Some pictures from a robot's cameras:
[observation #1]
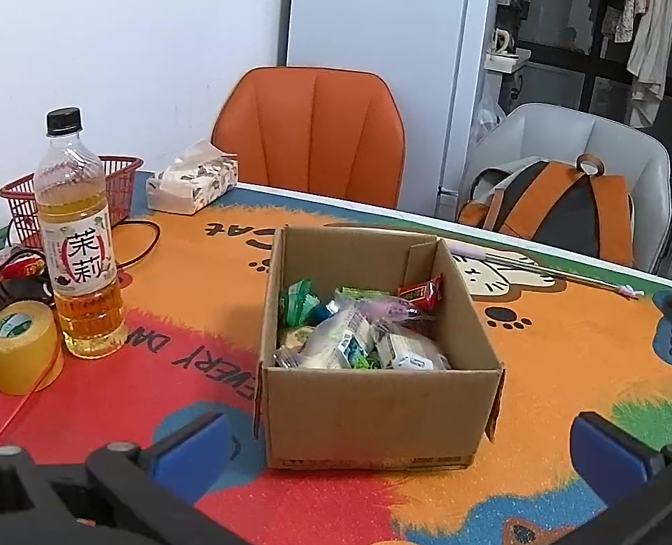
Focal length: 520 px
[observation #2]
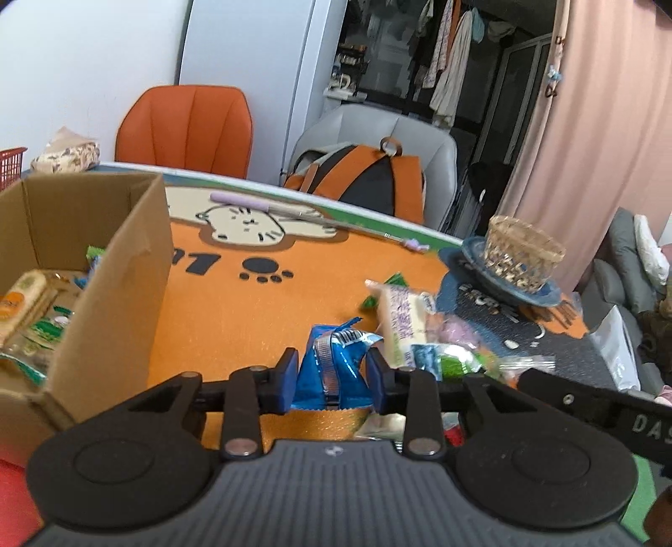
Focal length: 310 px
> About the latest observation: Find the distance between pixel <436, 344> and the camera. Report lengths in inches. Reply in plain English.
The depth of pixel <436, 344> is 7.9 in.
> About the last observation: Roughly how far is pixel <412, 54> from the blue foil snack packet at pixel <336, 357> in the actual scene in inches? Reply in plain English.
distance from pixel <412, 54> to the blue foil snack packet at pixel <336, 357> is roughly 132.8 in
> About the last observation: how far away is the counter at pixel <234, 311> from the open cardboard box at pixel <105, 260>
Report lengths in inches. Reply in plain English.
Straight-line distance, the open cardboard box at pixel <105, 260> to the counter at pixel <234, 311>: 5.5 in.
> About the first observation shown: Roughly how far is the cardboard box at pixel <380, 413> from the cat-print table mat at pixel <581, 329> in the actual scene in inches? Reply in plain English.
In the real scene, the cardboard box at pixel <380, 413> and the cat-print table mat at pixel <581, 329> are separated by 13.1 in, point to point.
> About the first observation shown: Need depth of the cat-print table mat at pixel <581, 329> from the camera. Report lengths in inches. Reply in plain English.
The distance between the camera and the cat-print table mat at pixel <581, 329> comes out to 21.0 in.
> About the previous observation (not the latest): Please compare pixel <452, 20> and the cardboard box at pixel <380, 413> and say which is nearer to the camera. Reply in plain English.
Between the cardboard box at pixel <380, 413> and pixel <452, 20>, the nearer to the camera turns out to be the cardboard box at pixel <380, 413>.
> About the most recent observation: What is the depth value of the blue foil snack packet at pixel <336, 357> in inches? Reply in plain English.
The z-distance from the camera to the blue foil snack packet at pixel <336, 357> is 5.5 in.
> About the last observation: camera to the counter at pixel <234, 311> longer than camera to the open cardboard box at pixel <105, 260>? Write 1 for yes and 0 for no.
1
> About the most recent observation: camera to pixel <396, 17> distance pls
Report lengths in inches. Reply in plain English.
Relative to the camera, pixel <396, 17> sits at a depth of 90.0 in.
